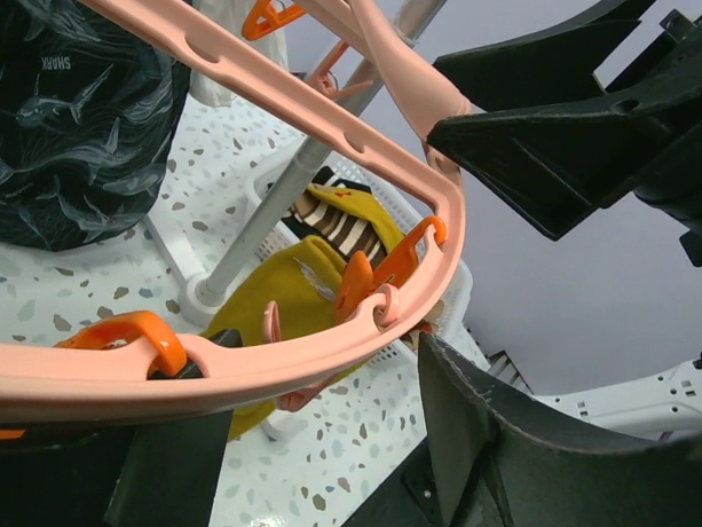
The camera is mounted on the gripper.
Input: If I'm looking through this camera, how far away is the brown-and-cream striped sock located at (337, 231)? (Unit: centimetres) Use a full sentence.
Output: The brown-and-cream striped sock located at (337, 231) is at a depth of 65.8 centimetres.
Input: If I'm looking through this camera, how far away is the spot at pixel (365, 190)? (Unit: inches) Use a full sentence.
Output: The spot at pixel (365, 190) appears at a camera distance of 28.3 inches.
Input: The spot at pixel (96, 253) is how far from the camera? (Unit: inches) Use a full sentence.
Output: From where the picture was taken, the spot at pixel (96, 253) is about 19.2 inches away.
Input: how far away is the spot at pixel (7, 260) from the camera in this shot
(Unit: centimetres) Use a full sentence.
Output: From where the picture was taken, the spot at pixel (7, 260) is about 43.0 centimetres away.
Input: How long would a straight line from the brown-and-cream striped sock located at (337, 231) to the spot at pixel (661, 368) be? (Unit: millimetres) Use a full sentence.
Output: Going straight from the brown-and-cream striped sock located at (337, 231) to the spot at pixel (661, 368) covers 570 millimetres.
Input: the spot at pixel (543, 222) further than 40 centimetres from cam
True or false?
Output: false
